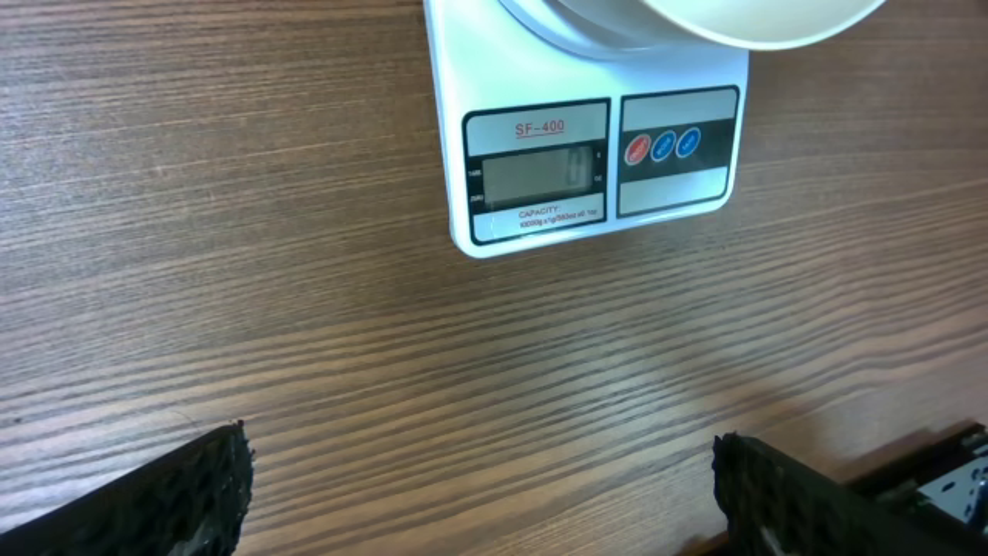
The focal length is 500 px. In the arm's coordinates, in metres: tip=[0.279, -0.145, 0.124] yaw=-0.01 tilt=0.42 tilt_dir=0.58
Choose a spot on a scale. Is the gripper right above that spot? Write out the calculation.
Scale: pixel (592, 115)
Spot straight below the gripper: (386, 288)
Offset right in the picture ≈ 0.086 m
Offset up in the picture ≈ 0.075 m
Picture right, in the arm's axes = (cos(yaw), sin(yaw)) = (cos(-0.01), sin(-0.01)) = (1.000, -0.010)
Picture up, in the arm's axes = (-sin(yaw), cos(yaw)) = (0.010, 1.000)
Move = offset right * picture right + offset up * picture up = 0.086 * (1.000, -0.010) + 0.075 * (0.010, 1.000) = (0.087, 0.074) m
Goal = tip + move = (0.279, -0.145) + (0.087, 0.074) = (0.366, -0.071) m
Length of the move = sqrt(0.087^2 + 0.074^2) = 0.114 m
Lined up (within 0.02 m)? 0.114 >= 0.02, so no
